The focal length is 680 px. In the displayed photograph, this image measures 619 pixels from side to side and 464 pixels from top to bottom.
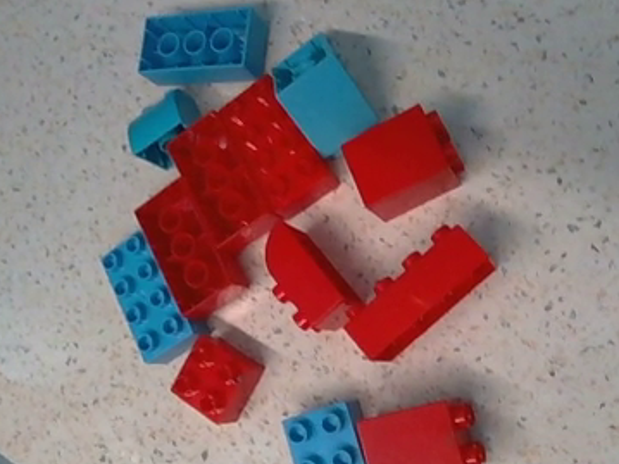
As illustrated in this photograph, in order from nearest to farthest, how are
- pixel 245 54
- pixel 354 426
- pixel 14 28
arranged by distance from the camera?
1. pixel 354 426
2. pixel 245 54
3. pixel 14 28

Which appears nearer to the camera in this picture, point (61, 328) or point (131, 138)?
point (131, 138)

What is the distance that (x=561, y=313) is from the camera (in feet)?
0.928

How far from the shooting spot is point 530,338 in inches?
11.22

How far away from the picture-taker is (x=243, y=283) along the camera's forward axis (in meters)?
0.326

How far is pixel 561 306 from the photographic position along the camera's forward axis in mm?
283

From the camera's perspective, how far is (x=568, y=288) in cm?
28.4

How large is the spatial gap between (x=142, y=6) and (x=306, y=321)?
220mm

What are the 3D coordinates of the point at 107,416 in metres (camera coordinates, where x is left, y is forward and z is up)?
(0.109, 0.353, -0.099)

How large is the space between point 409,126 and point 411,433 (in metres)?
0.126

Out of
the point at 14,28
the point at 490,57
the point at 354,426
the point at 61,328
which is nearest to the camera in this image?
the point at 354,426

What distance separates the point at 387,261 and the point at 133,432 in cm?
16.0

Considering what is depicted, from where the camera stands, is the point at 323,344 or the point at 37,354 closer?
the point at 323,344

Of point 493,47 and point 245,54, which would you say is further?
point 245,54

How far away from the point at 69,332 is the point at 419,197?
20.9 cm

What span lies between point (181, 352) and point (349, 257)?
0.098 meters

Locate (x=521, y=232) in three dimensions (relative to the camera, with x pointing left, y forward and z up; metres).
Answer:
(-0.091, 0.295, 0.000)

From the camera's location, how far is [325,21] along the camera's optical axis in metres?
0.350

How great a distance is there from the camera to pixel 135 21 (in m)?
0.395

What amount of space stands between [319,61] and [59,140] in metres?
0.172

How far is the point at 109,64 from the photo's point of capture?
397 millimetres

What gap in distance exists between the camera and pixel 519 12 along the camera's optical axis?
31.4cm

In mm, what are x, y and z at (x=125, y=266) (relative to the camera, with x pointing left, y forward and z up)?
(95, 343, -18)
